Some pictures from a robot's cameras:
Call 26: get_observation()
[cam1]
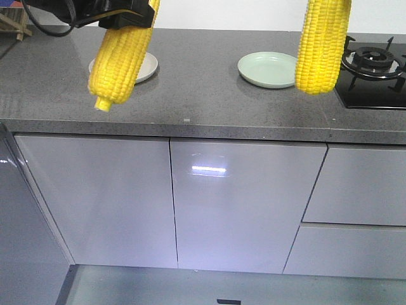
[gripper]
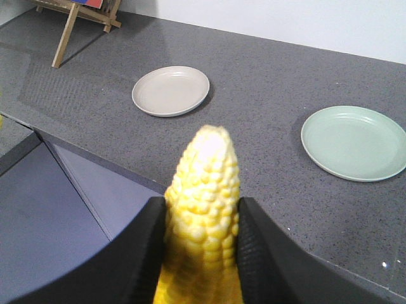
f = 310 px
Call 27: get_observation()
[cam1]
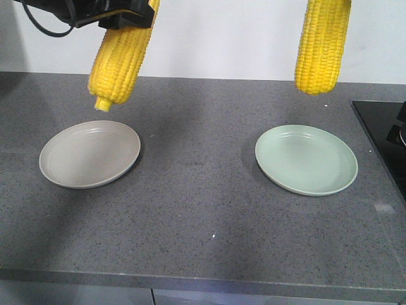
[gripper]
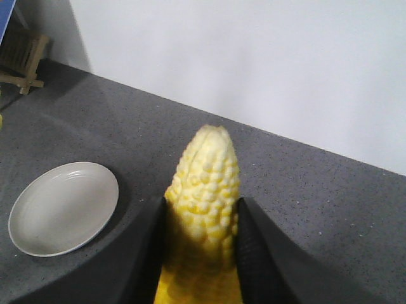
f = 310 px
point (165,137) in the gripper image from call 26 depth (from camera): 706 mm
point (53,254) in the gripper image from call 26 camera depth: 1075 mm
